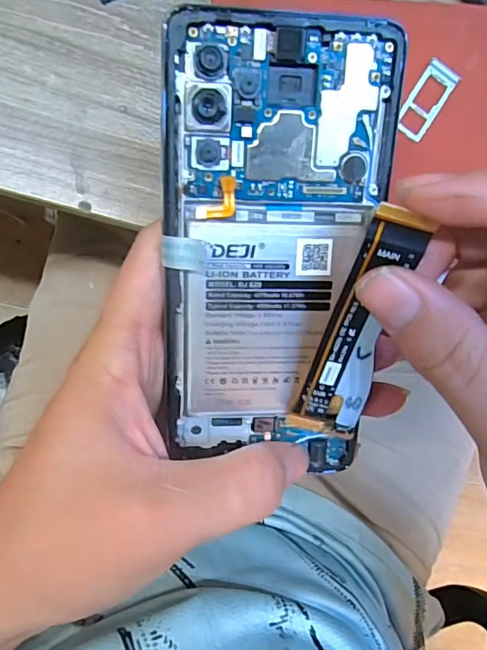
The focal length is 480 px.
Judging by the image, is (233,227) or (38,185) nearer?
(233,227)

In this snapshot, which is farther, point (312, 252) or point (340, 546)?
point (340, 546)

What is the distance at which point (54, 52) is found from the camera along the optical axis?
22.8cm

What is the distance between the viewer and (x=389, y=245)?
13.8cm

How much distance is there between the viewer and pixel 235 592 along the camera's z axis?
10.78 inches

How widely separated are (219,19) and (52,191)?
0.128m

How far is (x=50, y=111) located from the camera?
22.9 cm

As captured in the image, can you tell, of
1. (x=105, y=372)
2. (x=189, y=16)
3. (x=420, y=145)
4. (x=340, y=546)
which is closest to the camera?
(x=189, y=16)

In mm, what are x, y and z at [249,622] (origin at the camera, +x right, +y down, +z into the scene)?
(3, 164, 266)

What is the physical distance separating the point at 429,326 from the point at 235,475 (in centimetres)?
7.5

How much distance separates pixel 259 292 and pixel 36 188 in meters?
0.135

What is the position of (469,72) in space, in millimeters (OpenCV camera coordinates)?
(100, -112, 211)

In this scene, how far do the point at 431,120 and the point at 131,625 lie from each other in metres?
0.279

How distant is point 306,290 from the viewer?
16.5cm

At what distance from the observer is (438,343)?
0.440 ft

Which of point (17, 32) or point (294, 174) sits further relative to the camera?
point (17, 32)

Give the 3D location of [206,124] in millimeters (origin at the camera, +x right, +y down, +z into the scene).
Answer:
(-11, -61, 145)

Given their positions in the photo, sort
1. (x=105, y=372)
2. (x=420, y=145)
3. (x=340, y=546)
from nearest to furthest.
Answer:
(x=105, y=372)
(x=420, y=145)
(x=340, y=546)

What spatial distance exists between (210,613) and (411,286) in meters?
0.217

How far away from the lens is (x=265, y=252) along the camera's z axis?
0.160m

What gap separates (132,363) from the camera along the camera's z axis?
160 mm

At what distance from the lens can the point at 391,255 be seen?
0.458 feet

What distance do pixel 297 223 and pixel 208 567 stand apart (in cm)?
23.3
